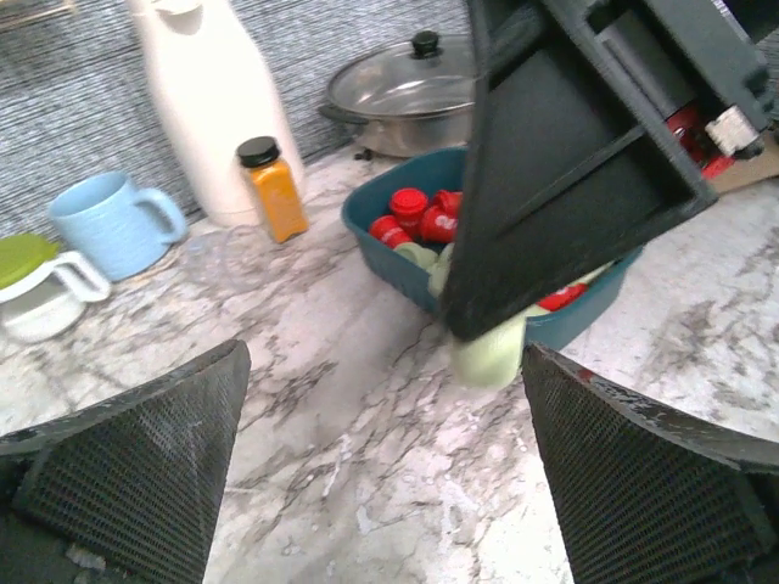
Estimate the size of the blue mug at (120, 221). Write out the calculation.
Physical size ≈ 11.9 cm
Endpoints: (84, 182), (155, 260)
Size in pixels = √((155 − 84)² + (260 − 182)²) = 105 px
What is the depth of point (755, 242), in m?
0.418
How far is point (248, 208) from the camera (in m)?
0.540
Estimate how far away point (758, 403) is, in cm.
31.3
